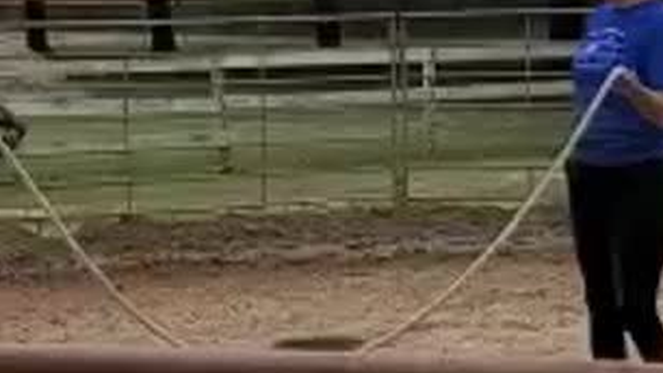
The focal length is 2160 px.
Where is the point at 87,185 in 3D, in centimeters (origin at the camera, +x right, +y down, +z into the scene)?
(-174, -1, 1550)

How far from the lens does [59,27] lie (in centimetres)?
1136

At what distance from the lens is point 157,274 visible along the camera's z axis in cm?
1257

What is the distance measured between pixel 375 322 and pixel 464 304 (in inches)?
28.5

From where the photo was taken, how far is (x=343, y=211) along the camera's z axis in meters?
14.2

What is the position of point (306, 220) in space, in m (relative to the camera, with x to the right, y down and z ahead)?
(-0.16, 0.22, 13.87)

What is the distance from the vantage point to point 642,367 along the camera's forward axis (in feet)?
7.80

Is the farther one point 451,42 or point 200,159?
point 451,42

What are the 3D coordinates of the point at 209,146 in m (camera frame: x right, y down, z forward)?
(-0.94, -0.31, 16.60)

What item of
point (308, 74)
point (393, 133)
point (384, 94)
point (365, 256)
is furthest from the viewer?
point (308, 74)

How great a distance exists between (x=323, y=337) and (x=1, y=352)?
291 inches

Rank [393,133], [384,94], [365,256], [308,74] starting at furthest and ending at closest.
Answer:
[308,74] > [384,94] > [393,133] > [365,256]

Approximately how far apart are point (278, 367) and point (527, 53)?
15448 mm

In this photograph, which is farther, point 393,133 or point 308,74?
point 308,74

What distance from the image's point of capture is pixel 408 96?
17.5 m

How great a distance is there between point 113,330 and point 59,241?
2754 millimetres

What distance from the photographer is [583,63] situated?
695 centimetres

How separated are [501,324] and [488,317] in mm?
247

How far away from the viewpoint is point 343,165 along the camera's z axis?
16.4 m

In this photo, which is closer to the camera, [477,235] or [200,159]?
[477,235]

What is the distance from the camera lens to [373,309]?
11.0 meters

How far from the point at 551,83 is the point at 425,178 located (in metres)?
3.89

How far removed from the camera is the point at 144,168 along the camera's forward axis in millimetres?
17540
